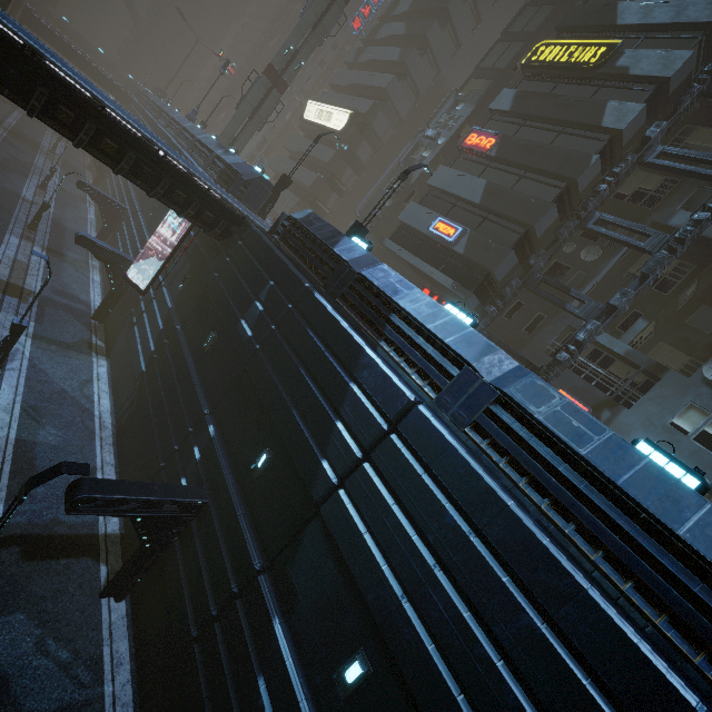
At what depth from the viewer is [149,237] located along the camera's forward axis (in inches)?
984

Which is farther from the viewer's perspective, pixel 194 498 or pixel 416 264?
pixel 416 264

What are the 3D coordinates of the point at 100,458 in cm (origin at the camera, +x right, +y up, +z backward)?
(-1119, -451, -1561)

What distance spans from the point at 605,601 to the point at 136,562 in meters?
12.7

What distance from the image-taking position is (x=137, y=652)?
1099 centimetres

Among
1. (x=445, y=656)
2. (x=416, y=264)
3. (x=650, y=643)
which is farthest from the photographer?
(x=416, y=264)

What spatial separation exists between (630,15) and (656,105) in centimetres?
580

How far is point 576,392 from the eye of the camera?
1750cm

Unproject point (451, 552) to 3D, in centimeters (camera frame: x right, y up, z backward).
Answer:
(178, -367, -665)

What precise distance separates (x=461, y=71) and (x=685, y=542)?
4736 cm

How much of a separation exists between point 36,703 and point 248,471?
7.28m

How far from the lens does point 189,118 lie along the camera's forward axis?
35188 millimetres

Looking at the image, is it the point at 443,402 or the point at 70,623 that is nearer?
the point at 443,402

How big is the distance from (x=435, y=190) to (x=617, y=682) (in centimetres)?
2480

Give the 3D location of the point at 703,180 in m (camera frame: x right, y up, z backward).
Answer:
(17.06, 8.60, -17.47)

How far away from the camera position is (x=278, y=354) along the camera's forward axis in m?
11.7

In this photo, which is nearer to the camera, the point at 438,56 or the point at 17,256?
the point at 17,256

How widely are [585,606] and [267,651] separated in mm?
6858

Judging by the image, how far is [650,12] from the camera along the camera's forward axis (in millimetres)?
18953

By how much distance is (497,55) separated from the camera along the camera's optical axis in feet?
88.7

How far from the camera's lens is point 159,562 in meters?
11.9

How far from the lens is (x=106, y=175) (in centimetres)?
4250

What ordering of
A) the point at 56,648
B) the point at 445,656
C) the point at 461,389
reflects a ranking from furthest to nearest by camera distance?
1. the point at 56,648
2. the point at 461,389
3. the point at 445,656
